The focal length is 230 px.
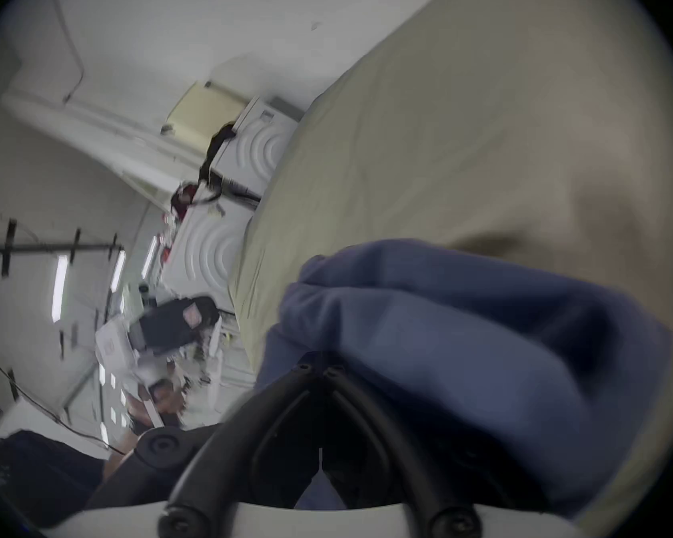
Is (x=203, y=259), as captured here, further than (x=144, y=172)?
No

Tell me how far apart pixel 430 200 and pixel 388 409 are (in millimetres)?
142

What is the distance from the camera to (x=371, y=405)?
0.219 ft

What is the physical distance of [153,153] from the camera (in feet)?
4.679

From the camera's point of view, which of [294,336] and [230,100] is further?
[230,100]

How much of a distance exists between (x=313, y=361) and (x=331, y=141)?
44.5 cm

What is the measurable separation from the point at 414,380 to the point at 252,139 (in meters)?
1.379

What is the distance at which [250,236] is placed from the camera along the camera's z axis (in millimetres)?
852

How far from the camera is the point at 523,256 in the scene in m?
0.088

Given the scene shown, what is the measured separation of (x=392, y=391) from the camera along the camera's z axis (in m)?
0.082

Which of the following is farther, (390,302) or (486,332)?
(390,302)

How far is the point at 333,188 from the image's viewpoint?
1.041ft

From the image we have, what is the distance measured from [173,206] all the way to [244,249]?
0.555m

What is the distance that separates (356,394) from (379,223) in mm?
154

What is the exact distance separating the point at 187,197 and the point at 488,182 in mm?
1265

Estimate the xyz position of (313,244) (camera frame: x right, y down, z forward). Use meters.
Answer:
(-0.031, -0.033, 0.304)

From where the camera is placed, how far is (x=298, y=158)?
2.166 feet

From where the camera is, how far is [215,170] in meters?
1.015

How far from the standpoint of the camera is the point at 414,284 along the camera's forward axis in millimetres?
105

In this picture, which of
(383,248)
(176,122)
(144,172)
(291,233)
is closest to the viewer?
(383,248)

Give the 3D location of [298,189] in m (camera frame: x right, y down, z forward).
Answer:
(-0.088, -0.183, 0.497)

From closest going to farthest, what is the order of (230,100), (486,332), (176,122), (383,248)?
(486,332), (383,248), (176,122), (230,100)

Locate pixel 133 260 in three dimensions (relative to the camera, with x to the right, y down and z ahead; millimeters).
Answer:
(-4260, -100, 3502)
